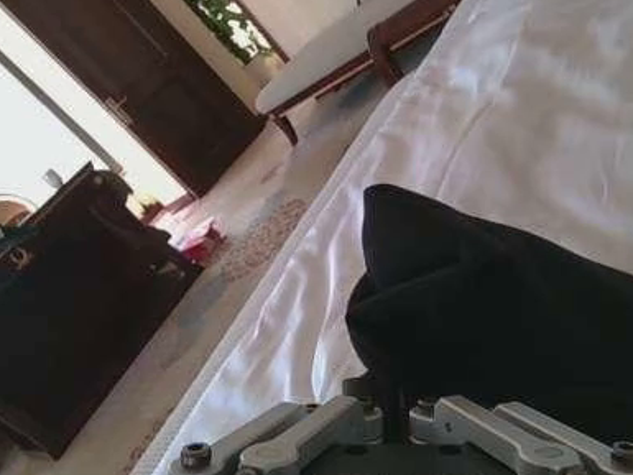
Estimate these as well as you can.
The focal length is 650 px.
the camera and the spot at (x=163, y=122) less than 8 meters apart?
Yep.
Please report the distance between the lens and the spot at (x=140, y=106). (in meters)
4.83 meters.
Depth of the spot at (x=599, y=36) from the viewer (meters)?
0.64 meters.
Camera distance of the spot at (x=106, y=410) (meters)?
2.97 meters.
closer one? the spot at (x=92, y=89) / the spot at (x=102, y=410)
The spot at (x=102, y=410).
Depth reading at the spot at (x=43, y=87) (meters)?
4.84 meters.
